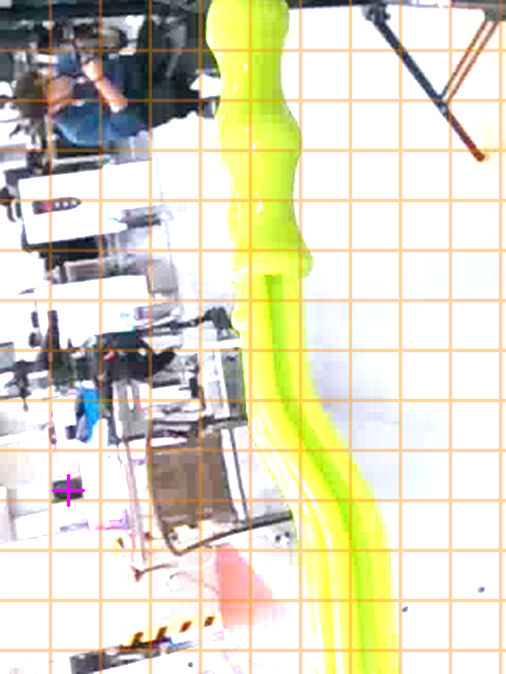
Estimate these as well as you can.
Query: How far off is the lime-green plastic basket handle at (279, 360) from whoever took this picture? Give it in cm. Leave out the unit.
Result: 15
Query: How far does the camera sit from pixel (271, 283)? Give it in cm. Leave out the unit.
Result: 15
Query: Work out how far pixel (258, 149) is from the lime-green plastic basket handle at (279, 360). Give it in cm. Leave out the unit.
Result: 4
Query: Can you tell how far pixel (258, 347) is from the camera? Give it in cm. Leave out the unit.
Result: 15
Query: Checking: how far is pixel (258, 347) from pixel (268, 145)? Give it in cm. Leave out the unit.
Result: 4
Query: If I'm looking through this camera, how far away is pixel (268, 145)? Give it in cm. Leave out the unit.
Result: 15
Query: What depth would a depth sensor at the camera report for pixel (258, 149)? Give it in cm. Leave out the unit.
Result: 15
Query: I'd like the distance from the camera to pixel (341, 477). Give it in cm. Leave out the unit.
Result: 15
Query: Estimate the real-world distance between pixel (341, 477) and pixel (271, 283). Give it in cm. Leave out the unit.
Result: 4
